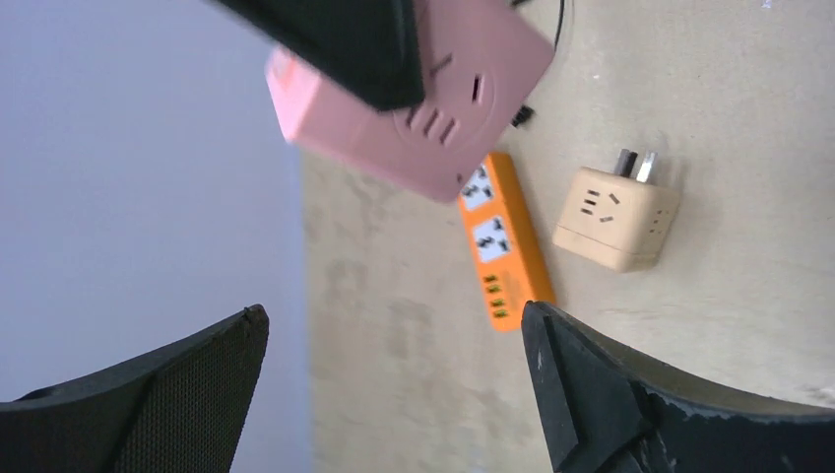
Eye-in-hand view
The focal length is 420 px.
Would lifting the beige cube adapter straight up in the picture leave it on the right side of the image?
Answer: yes
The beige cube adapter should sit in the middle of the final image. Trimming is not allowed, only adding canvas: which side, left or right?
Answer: right
